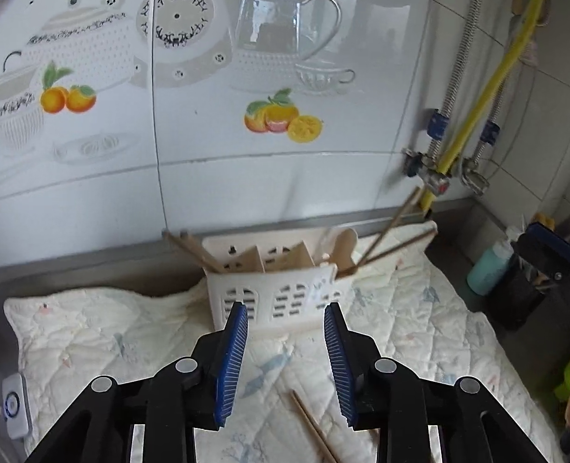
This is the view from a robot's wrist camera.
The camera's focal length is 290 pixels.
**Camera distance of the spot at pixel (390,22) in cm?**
26.9 centimeters

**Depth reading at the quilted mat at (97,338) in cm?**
33.5 centimeters

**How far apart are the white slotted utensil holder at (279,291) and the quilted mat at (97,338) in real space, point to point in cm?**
28.2 centimeters

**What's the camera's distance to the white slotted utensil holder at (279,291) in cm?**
32.8 centimeters

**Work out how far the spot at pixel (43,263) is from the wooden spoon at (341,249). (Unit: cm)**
42.4 centimeters

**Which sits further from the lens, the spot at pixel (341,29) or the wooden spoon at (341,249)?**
The wooden spoon at (341,249)

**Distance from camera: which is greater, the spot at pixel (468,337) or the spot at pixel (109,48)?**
The spot at pixel (468,337)

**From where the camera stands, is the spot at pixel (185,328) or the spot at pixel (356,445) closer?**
The spot at pixel (356,445)

